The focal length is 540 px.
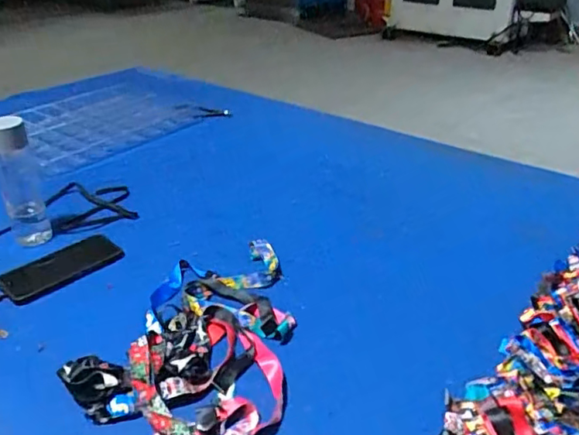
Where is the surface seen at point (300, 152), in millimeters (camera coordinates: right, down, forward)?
(25, -151, 1229)

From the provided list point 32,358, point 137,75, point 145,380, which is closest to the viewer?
point 145,380

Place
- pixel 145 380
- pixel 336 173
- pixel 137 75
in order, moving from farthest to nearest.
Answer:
pixel 137 75, pixel 336 173, pixel 145 380

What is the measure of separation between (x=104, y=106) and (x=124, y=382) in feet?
3.190

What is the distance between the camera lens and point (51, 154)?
3.723 ft

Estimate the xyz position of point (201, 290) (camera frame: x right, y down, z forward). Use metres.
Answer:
(-0.120, 0.099, 0.728)

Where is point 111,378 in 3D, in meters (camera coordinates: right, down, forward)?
(-0.185, 0.167, 0.552)

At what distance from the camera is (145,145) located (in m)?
1.206

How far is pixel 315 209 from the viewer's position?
1.247 m

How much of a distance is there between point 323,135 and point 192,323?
71.1cm

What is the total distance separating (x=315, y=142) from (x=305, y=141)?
0.093ft

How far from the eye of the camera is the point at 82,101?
1399mm

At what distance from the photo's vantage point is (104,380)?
21.74 inches

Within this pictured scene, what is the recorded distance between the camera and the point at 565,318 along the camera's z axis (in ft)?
2.082

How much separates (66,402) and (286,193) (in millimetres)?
770

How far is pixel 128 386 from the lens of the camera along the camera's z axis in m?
0.569

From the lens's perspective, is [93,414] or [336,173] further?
[336,173]

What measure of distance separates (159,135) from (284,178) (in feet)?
1.016

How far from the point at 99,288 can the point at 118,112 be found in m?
0.711

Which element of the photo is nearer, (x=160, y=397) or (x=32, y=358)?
(x=160, y=397)

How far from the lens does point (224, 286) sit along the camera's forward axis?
73.0 cm

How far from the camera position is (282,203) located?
1.301 m

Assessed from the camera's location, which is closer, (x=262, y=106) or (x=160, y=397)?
(x=160, y=397)
